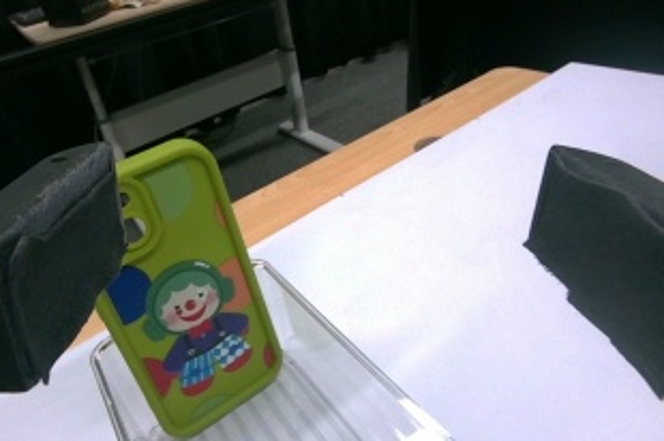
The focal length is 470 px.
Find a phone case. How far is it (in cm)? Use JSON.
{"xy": [180, 307], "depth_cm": 23.0}
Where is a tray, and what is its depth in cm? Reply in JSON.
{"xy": [333, 399], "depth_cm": 26.0}
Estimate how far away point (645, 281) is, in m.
0.07
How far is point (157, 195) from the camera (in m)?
0.21
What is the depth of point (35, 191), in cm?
7.3
